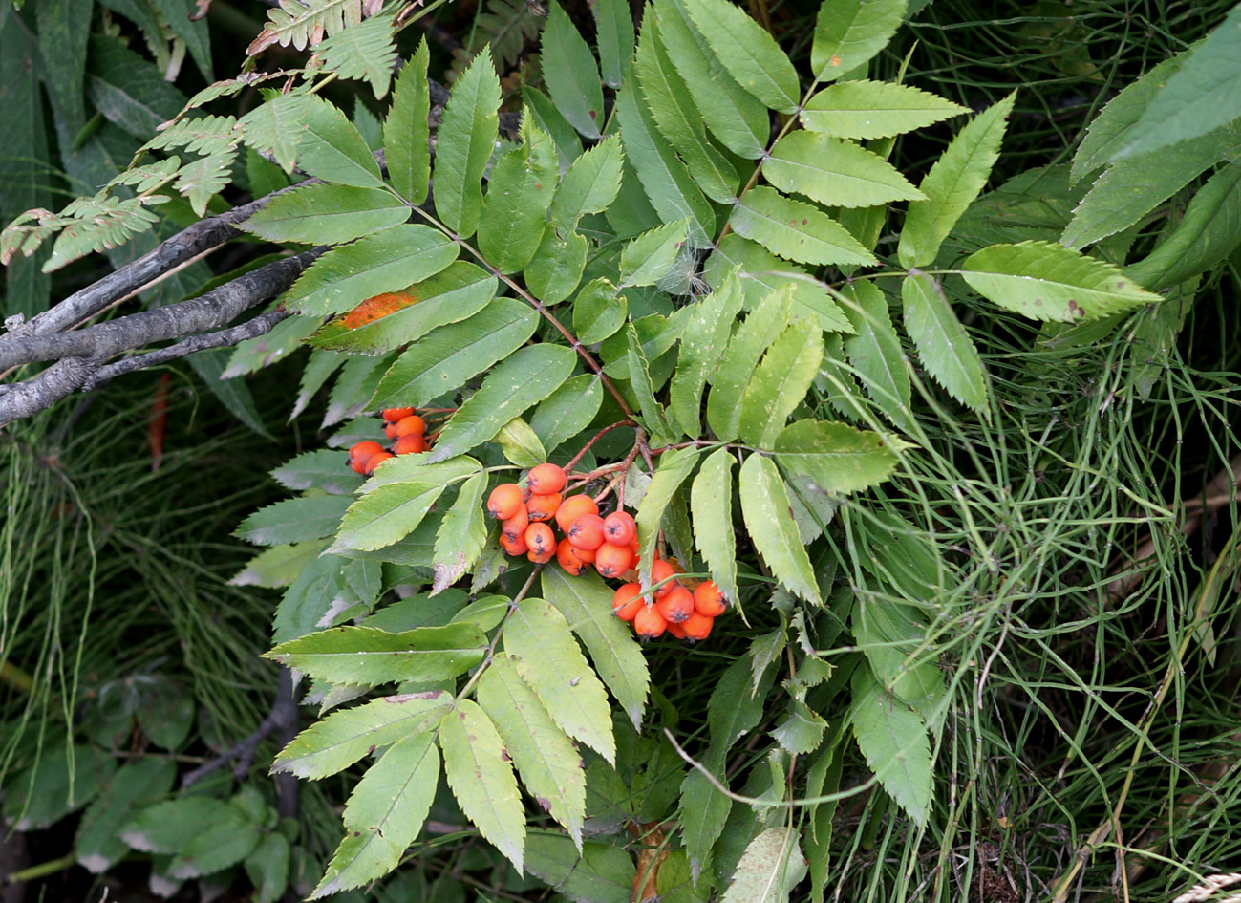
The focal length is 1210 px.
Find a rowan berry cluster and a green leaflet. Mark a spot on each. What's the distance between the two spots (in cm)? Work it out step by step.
Rowan berry cluster: pixel (598, 553), depth ≈ 32.4 cm
Green leaflet: pixel (385, 654), depth ≈ 33.4 cm
Difference across the image ≈ 6.6 cm
Depth difference = 33.4 - 32.4 = 1.0 cm
Distance = sqrt(difference across the image^2 + depth difference^2) = sqrt(6.6^2 + 1.0^2) = 6.7 cm
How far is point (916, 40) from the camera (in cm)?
42.8
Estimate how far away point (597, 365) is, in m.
0.366
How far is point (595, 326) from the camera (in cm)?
35.0
